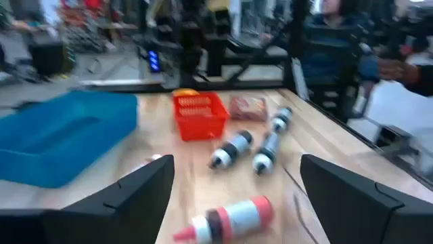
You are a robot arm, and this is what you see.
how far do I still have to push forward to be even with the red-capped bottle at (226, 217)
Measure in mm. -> 103
